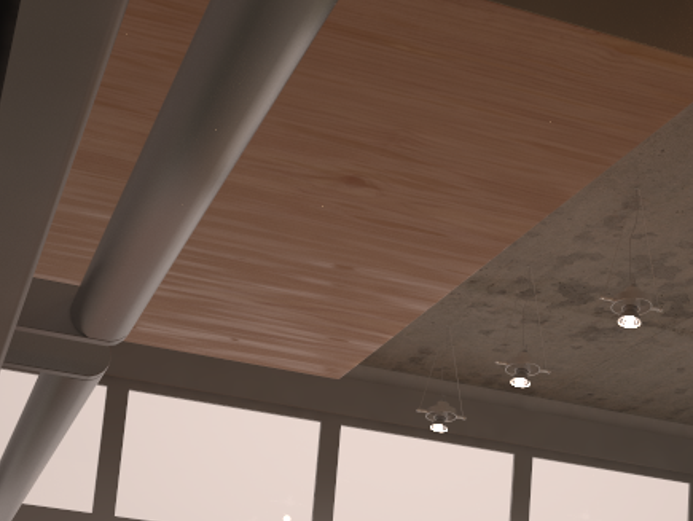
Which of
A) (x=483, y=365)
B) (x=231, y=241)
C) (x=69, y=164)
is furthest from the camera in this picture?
(x=483, y=365)

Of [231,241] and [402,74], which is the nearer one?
[402,74]

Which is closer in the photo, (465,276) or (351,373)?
(465,276)

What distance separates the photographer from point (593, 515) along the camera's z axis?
7013 millimetres

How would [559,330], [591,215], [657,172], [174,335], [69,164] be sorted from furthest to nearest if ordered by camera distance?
[559,330]
[591,215]
[657,172]
[174,335]
[69,164]

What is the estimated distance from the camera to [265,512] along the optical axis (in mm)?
6480

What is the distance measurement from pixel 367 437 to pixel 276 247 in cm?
350

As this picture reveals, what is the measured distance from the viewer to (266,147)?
9.46 feet

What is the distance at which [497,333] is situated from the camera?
625 centimetres

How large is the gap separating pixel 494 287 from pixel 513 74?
10.6ft

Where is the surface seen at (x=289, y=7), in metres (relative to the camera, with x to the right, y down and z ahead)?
(-0.01, -0.05, 0.31)

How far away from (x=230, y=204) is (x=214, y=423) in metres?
3.50

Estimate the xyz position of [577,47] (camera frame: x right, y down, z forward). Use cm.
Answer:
(38, -35, 242)

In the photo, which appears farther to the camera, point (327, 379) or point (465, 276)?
point (327, 379)

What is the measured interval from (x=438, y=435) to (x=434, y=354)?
0.49m

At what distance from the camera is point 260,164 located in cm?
296

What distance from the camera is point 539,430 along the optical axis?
23.0 ft

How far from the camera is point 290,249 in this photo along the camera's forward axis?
11.1 feet

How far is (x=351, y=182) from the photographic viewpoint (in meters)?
3.00

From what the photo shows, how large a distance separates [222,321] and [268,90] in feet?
11.8

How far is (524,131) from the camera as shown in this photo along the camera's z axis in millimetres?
2713

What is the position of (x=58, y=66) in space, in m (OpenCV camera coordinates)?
(-0.06, -0.04, 0.29)

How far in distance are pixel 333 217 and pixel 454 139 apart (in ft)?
1.61
